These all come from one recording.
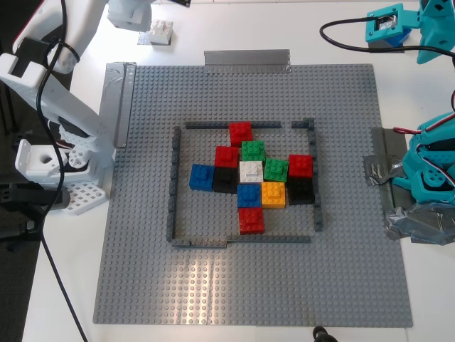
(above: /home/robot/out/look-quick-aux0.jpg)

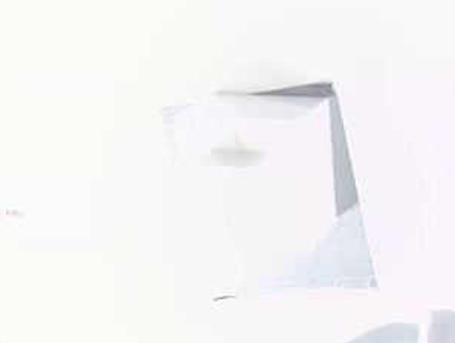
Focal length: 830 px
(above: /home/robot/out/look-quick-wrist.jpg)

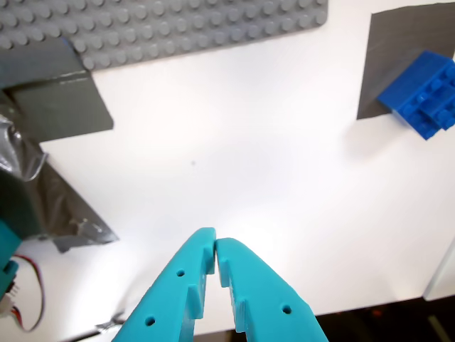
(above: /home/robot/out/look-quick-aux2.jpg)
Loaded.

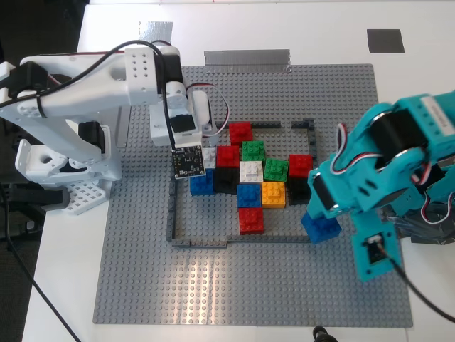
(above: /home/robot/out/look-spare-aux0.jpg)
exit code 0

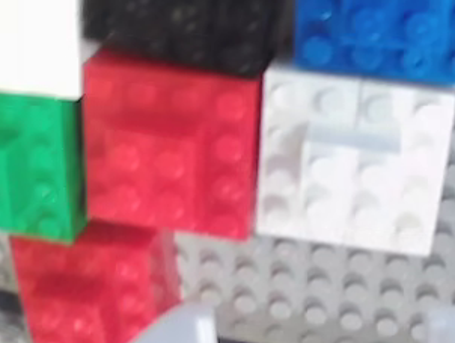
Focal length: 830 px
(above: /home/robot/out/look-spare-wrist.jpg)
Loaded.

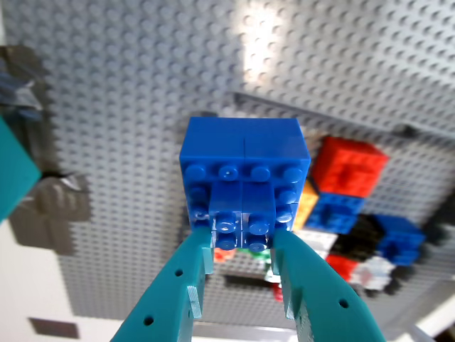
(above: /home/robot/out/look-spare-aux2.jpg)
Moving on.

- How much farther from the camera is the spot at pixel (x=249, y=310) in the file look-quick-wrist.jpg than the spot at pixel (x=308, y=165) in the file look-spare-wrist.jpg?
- 4.0 inches
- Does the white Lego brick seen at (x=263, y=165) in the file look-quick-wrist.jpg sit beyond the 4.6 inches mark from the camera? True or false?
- True
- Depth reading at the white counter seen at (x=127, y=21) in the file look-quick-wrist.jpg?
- About 8.6 inches
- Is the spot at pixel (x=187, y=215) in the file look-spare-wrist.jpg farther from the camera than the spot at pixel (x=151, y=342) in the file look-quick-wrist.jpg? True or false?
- False
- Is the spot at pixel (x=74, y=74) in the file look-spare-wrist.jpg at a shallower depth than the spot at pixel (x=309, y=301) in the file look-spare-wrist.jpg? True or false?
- True
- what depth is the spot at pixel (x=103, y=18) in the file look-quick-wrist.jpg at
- About 8.8 inches
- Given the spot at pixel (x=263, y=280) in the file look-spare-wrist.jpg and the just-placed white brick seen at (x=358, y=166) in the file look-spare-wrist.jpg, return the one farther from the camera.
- The spot at pixel (x=263, y=280) in the file look-spare-wrist.jpg
